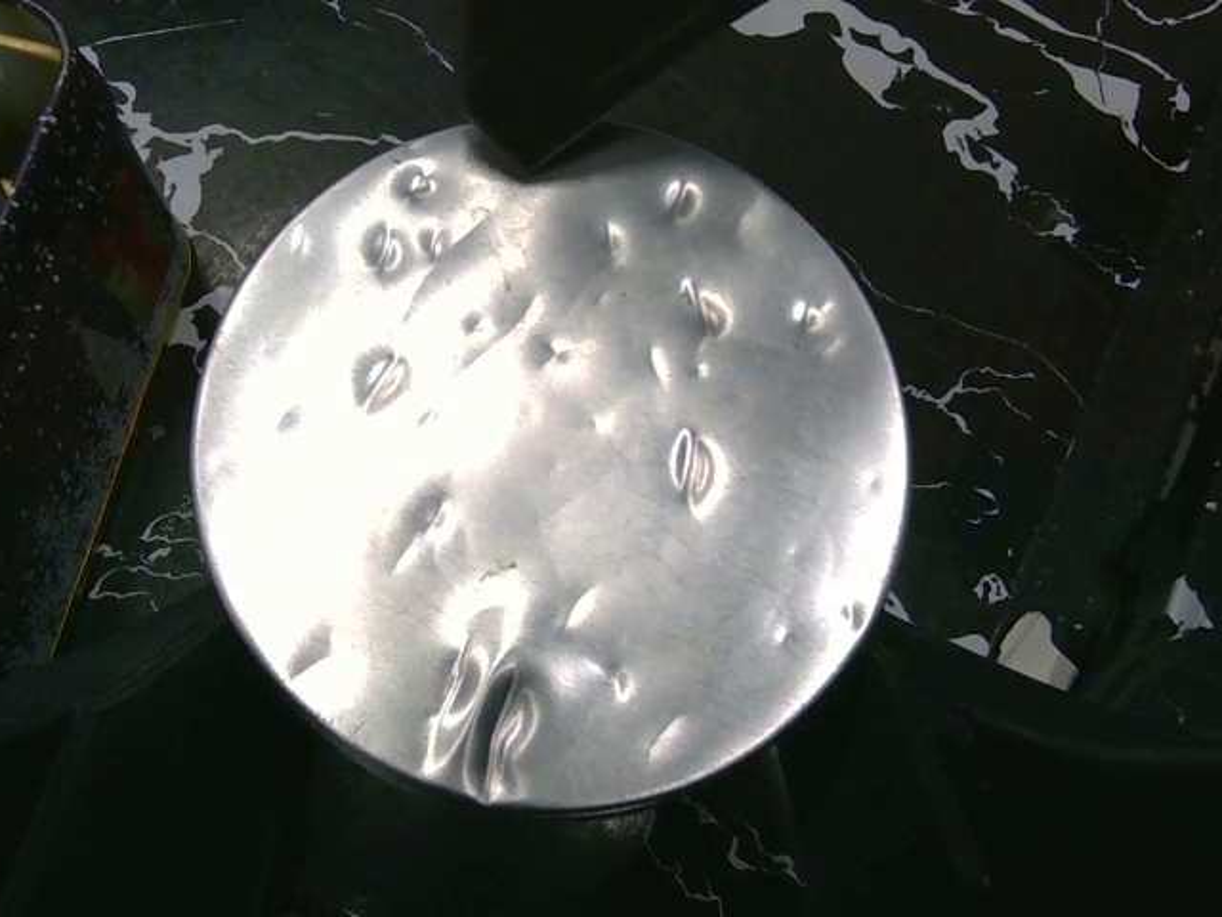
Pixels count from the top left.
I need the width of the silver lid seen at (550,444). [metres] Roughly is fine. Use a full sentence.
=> To fit around the silver lid seen at (550,444), the fingers should spread 0.08m.
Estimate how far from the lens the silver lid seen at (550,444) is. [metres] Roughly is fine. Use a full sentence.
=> The silver lid seen at (550,444) sits 0.09m from the camera.
